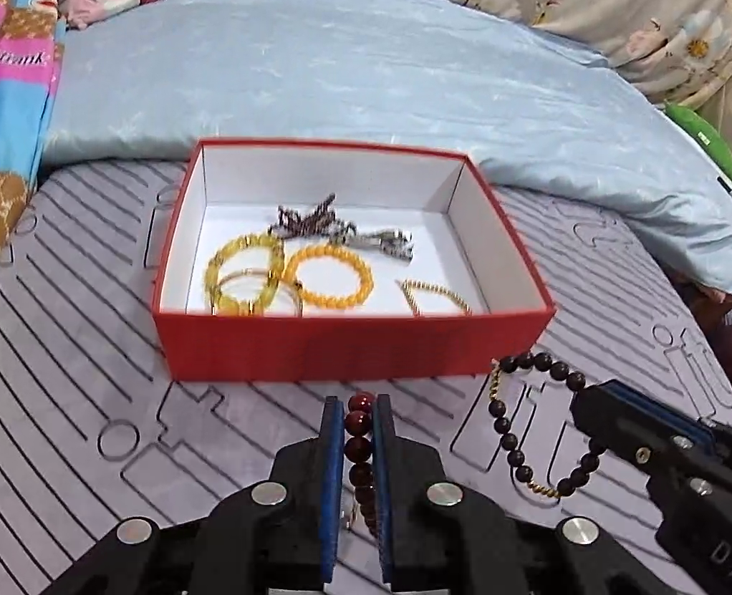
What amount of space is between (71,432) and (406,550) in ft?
0.740

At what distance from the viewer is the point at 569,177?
0.465 meters

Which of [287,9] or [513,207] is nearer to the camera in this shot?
[513,207]

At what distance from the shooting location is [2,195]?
0.999ft

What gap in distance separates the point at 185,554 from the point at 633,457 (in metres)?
0.129

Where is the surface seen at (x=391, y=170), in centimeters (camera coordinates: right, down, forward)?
(2.2, -11.0, 36.9)

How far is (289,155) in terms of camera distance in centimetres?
34.4

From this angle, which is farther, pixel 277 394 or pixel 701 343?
pixel 701 343

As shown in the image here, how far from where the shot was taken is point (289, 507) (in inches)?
3.04

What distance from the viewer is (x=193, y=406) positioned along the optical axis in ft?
0.781

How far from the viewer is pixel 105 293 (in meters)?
0.277

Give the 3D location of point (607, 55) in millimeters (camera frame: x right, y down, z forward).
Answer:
(713, -706, 1008)

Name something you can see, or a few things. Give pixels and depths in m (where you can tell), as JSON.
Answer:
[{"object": "open red box", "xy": [357, 345], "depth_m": 0.239}, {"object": "red bead bracelet", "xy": [360, 452]}]

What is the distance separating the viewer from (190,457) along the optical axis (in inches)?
8.55

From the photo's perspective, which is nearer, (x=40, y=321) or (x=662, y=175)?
(x=40, y=321)

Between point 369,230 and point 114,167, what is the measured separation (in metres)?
0.262

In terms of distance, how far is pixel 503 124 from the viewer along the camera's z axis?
51.5 cm

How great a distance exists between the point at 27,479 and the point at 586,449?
13.79 inches
